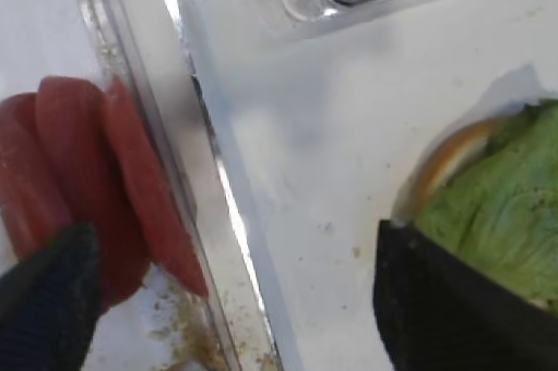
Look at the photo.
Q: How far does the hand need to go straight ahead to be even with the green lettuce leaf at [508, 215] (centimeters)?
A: About 7.9 centimeters.
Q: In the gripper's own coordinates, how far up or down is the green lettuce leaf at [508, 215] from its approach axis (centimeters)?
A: Down by 3.5 centimeters.
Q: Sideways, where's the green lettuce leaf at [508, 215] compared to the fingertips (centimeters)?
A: Right by 10.6 centimeters.
